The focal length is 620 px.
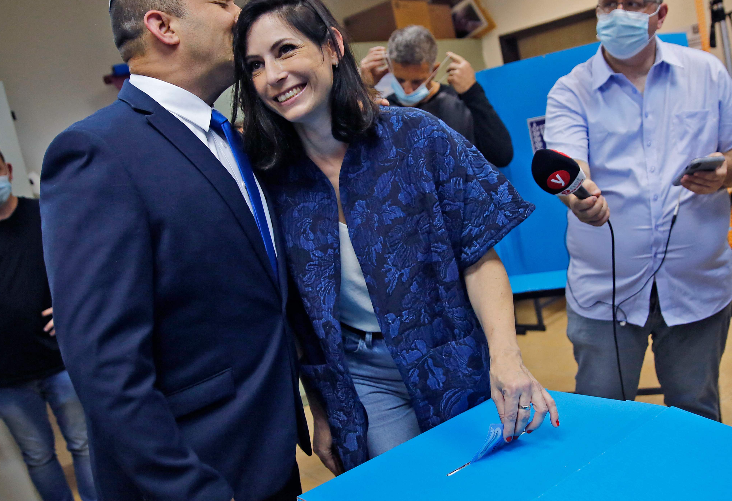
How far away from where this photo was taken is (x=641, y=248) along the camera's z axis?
163 centimetres

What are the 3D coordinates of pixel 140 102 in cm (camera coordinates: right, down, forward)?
(-38, -25, 106)

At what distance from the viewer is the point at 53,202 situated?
936 mm

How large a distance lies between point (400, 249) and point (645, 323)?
2.88 ft

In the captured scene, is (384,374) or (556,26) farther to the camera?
(556,26)

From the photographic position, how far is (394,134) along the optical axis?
3.95ft

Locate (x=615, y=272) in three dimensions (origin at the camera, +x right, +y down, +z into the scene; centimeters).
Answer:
(68, 6, 163)

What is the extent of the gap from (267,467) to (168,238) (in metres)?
0.43

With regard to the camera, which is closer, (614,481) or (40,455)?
(614,481)

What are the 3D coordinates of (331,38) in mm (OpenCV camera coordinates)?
(-68, -418, 1217)

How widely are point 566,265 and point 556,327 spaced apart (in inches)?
48.4

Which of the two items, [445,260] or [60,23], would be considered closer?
[445,260]

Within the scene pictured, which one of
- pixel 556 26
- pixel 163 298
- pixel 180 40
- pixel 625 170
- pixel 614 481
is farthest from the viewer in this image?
pixel 556 26

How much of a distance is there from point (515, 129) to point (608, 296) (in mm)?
1918

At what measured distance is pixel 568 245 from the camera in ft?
5.94

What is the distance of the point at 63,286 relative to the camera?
0.91m

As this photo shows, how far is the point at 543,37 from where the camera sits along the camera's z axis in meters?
5.63

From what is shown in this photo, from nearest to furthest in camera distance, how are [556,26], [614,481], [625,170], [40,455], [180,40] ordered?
[614,481] → [180,40] → [625,170] → [40,455] → [556,26]

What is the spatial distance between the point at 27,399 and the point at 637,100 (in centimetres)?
259

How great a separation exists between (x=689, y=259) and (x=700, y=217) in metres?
0.12

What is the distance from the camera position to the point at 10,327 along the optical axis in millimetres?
2586

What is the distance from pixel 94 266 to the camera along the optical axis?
90 cm

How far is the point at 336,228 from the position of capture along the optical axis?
3.88ft
